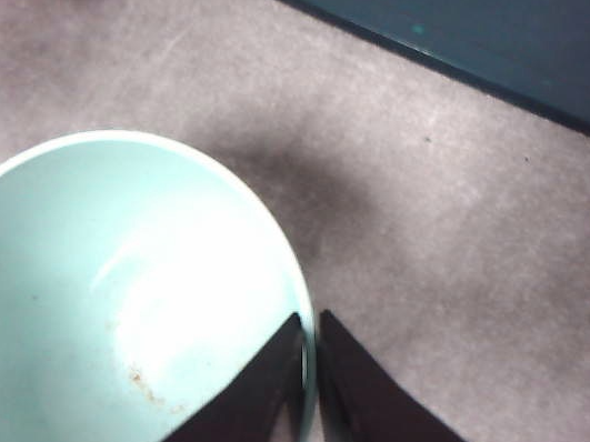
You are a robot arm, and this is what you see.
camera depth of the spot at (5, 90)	22 centimeters.
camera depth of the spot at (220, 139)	20 centimeters.
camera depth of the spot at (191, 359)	18 centimeters.
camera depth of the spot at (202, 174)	15 centimeters.
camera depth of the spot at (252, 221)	15 centimeters.
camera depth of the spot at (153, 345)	18 centimeters.
